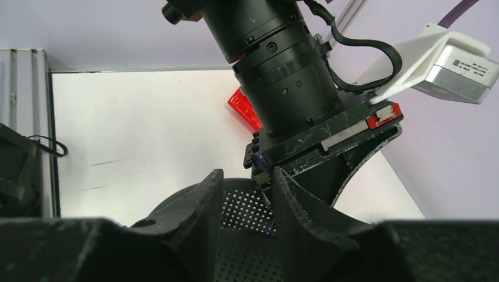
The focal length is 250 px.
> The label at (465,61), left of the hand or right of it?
Right
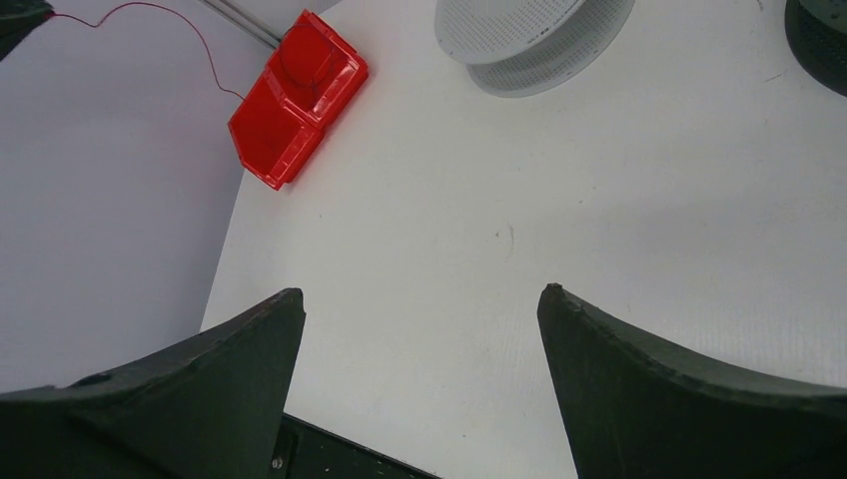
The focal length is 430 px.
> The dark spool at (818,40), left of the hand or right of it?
Right
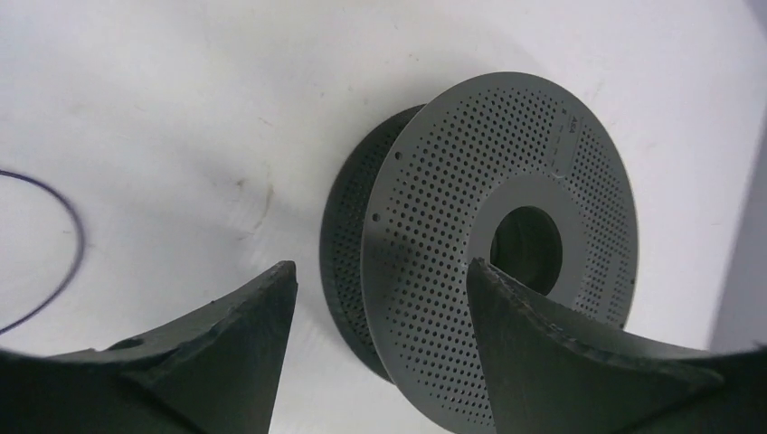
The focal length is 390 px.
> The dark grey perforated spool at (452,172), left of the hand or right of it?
Right
